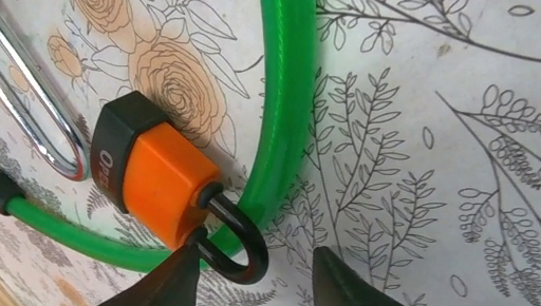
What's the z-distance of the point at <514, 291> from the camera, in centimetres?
11.8 centimetres.

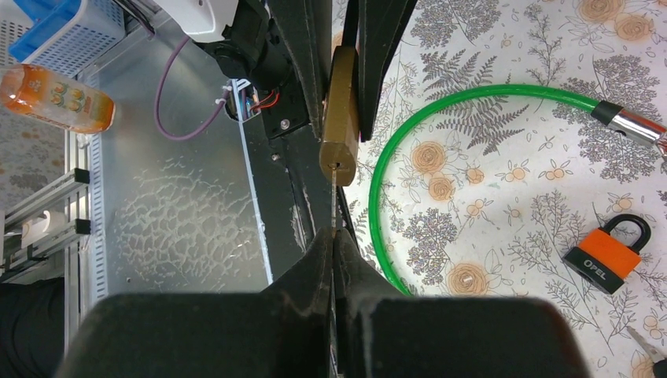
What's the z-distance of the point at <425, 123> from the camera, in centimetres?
41.3 centimetres.

